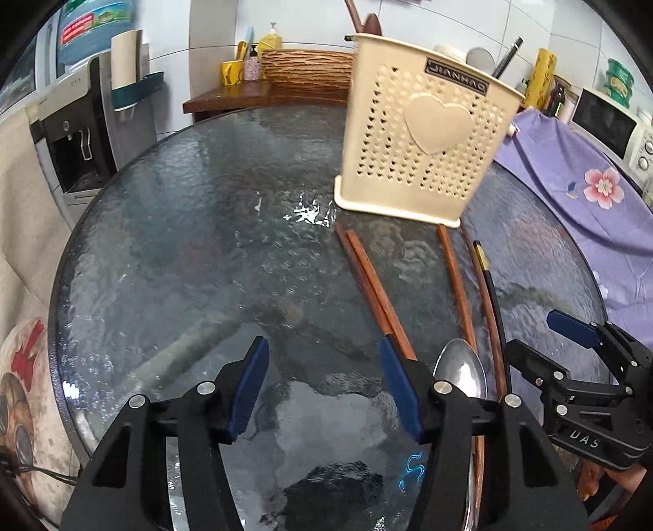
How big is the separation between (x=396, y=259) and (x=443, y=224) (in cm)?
7.3

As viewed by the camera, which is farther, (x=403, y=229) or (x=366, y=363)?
(x=403, y=229)

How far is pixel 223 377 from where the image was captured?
0.08 m

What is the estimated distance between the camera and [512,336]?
0.16 meters

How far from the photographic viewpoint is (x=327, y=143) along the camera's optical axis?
33.2cm

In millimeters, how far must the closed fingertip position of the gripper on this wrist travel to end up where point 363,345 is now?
29

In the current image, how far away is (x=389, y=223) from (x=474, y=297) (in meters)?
0.10

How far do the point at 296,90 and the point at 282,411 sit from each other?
30.78 inches

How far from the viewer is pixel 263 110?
0.44 meters

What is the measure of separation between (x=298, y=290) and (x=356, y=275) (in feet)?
0.14

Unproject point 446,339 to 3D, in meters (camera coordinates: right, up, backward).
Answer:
(0.083, -0.044, -0.154)

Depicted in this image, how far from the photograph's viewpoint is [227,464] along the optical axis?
0.305ft

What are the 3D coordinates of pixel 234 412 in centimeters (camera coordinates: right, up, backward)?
(-3.0, -4.5, -6.9)

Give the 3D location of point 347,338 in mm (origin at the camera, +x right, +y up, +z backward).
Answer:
(13, -39, -148)

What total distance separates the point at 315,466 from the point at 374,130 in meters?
0.22

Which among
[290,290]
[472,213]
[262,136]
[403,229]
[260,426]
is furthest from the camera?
[262,136]

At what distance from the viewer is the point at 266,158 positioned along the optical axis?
0.28m

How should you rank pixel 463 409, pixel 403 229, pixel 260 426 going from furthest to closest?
1. pixel 403 229
2. pixel 260 426
3. pixel 463 409

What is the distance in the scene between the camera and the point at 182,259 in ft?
0.56

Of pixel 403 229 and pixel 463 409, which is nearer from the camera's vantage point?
pixel 463 409

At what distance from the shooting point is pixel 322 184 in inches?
9.96

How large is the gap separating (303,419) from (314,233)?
141mm

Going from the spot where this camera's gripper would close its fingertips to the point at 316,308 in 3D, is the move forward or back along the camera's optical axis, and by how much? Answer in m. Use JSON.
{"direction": "forward", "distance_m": 0.029}

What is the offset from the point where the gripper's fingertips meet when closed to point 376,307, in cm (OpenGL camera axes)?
(3.2, 1.4, -2.7)

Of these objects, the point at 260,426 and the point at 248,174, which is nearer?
the point at 260,426

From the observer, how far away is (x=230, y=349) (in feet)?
0.44

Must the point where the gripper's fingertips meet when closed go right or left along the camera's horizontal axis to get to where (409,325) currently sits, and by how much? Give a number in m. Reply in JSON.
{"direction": "right", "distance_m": 0.055}
